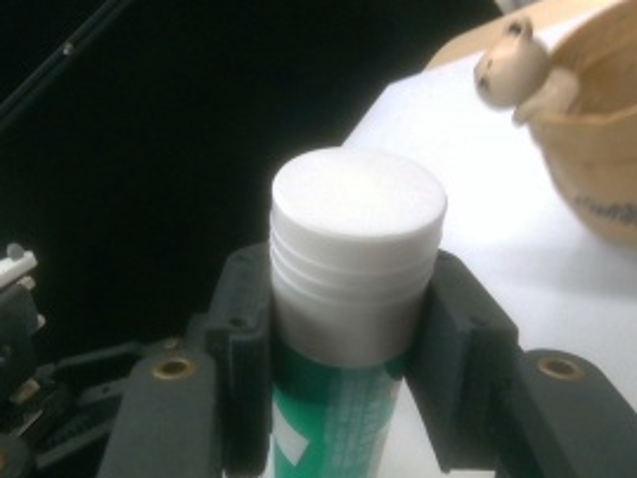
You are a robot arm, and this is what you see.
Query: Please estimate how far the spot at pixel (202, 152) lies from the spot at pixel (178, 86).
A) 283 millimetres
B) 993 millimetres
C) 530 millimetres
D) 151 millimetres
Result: D
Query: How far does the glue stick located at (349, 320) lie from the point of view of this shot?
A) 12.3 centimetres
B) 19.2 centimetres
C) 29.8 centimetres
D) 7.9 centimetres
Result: D
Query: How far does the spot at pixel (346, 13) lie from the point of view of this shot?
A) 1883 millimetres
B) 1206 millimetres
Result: B
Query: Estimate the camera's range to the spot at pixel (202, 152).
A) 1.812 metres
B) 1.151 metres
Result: B
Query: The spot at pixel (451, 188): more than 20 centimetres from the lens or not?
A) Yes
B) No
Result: A
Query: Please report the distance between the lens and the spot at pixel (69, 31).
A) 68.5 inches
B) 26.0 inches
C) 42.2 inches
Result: C
